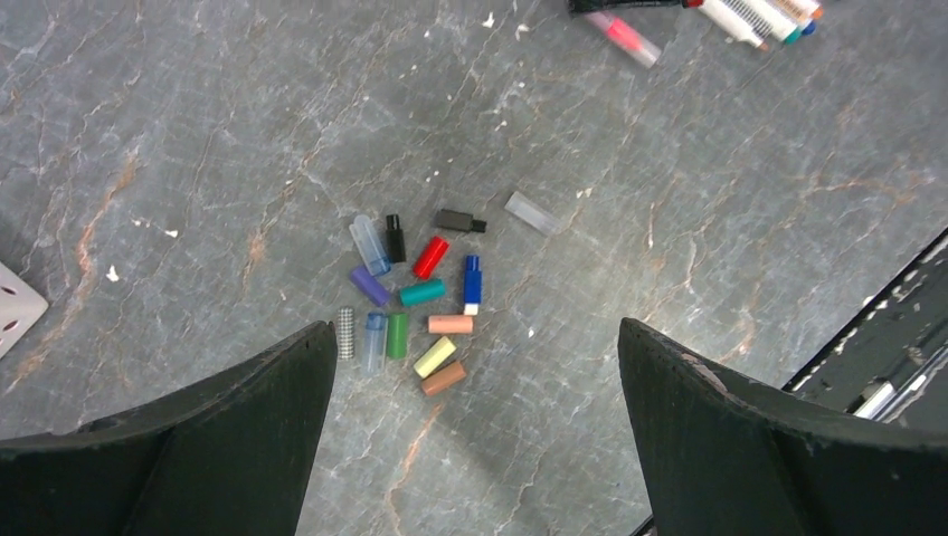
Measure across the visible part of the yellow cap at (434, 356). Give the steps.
Actual span ≈ 3.1 cm
Edges: (418, 374), (450, 341)
Span in pixels = √((450 − 418)² + (374 − 341)²) = 46 px
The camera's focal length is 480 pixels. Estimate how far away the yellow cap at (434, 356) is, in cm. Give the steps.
Distance from the camera = focal length × actual span / span in pixels = 480 × 3.1 / 46 = 32.3 cm
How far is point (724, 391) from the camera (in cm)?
9.0
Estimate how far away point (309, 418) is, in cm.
12.4
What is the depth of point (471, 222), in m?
0.336
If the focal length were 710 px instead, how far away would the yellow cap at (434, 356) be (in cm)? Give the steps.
Distance from the camera = focal length × actual span / span in pixels = 710 × 3.1 / 46 = 47.8 cm
